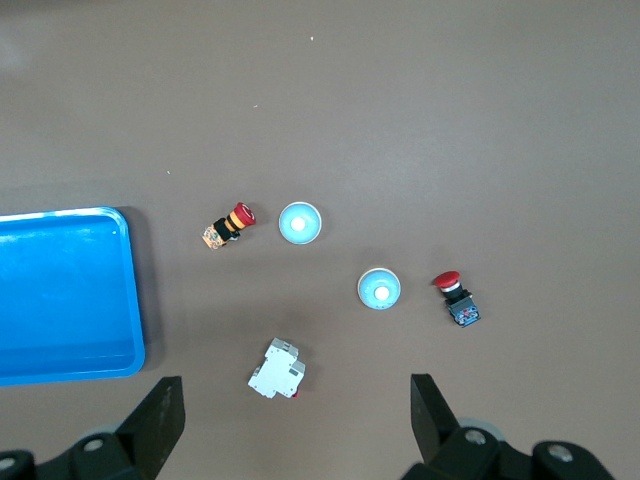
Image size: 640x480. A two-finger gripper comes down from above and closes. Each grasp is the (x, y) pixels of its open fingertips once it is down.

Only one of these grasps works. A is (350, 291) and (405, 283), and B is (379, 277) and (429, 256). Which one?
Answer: A

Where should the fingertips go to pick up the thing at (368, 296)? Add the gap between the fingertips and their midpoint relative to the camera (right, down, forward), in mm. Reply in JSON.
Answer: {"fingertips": [[353, 297], [402, 275]], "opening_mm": 81, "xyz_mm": [83, 68, 583]}

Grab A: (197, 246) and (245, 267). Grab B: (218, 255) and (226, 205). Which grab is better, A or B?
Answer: B

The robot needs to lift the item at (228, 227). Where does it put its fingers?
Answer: [[220, 212], [244, 242]]

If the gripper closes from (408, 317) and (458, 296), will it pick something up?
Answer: No

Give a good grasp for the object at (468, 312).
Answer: [[438, 306], [473, 288]]

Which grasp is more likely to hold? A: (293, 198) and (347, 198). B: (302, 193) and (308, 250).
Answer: B

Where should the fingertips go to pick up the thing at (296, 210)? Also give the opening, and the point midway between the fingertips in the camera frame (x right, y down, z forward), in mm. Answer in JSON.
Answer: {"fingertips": [[289, 198], [312, 246]], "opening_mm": 80, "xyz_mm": [-32, -28, 578]}

